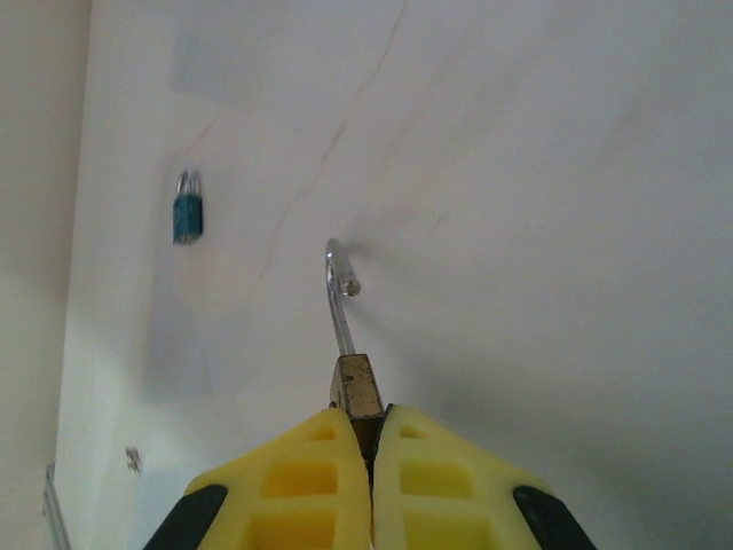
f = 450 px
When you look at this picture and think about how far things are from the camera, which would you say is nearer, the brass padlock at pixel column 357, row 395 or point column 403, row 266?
Closer: the brass padlock at pixel column 357, row 395
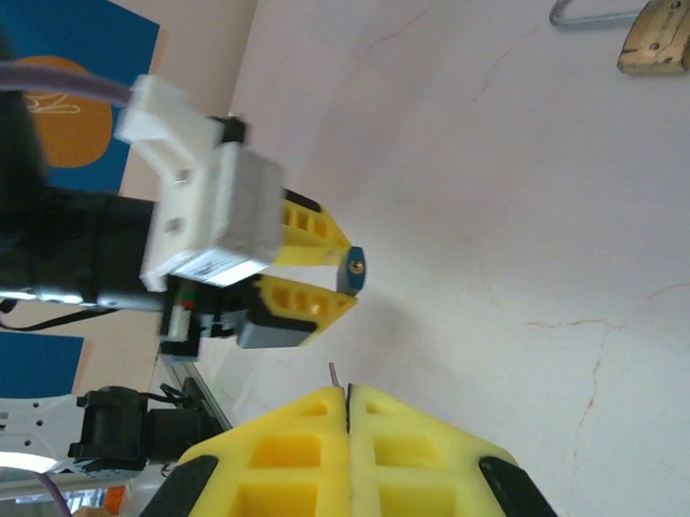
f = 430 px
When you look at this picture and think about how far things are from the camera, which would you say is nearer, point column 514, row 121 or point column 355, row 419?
Closer: point column 355, row 419
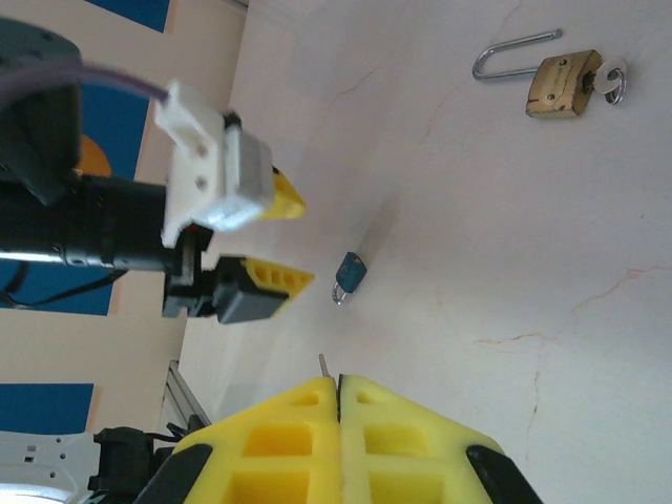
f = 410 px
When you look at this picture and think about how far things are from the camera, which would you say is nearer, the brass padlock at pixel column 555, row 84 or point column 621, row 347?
Closer: point column 621, row 347
